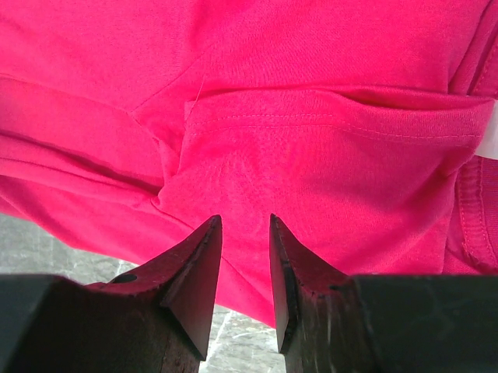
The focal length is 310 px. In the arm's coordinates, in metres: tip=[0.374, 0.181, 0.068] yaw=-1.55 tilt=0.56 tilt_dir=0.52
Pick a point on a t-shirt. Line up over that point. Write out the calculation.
T-shirt: at (154, 116)
Spot straight below the gripper: (267, 190)
Gap right in the image ≈ -0.072 m
Gap up in the image ≈ 0.042 m
Image right, in the arm's axes = (cos(yaw), sin(yaw)) = (cos(-1.55), sin(-1.55)) = (0.021, -1.000)
Image up, in the arm's axes = (-sin(yaw), cos(yaw)) = (1.000, 0.021)
Move = gap right * image right + gap up * image up = -0.072 * (0.021, -1.000) + 0.042 * (1.000, 0.021) = (0.040, 0.073) m
Target = tip + move = (0.374, 0.181) + (0.040, 0.073) = (0.414, 0.254) m
Distance to move = sqrt(0.040^2 + 0.073^2) = 0.083 m
Already lined up (within 0.02 m)? 0.083 >= 0.02, so no
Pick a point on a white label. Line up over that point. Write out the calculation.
White label: at (483, 149)
Spot straight below the gripper: (267, 190)
Gap right in the image ≈ 0.103 m
Gap up in the image ≈ 0.036 m
Image right, in the arm's axes = (cos(yaw), sin(yaw)) = (cos(-1.55), sin(-1.55)) = (0.021, -1.000)
Image up, in the arm's axes = (-sin(yaw), cos(yaw)) = (1.000, 0.021)
Move = gap right * image right + gap up * image up = 0.103 * (0.021, -1.000) + 0.036 * (1.000, 0.021) = (0.038, -0.102) m
Target = tip + move = (0.374, 0.181) + (0.038, -0.102) = (0.412, 0.079) m
Distance to move = sqrt(0.038^2 + (-0.102)^2) = 0.109 m
Already lined up (within 0.02 m)? 0.109 >= 0.02, so no
